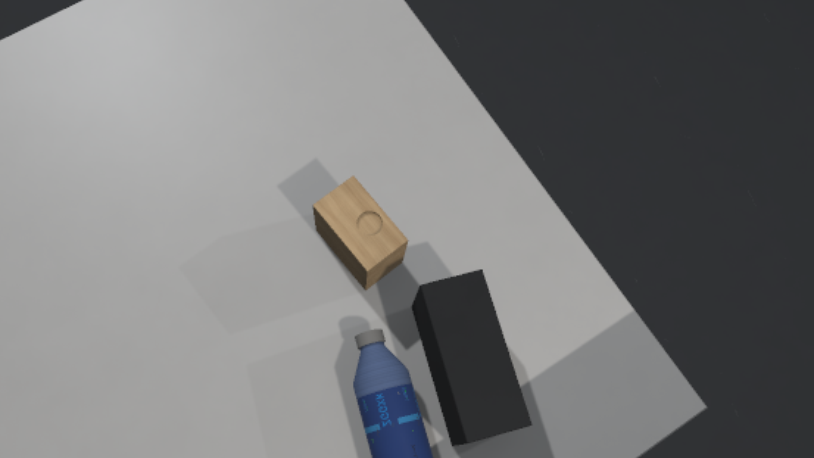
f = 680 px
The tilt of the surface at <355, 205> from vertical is 89°.
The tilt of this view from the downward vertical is 20°.
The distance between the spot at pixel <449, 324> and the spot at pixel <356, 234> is 13.2 cm.
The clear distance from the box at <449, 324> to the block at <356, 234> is 4.6 cm.
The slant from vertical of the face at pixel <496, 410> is 90°.
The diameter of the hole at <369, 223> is 2.7 cm.
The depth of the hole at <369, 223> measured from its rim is 0.3 cm.
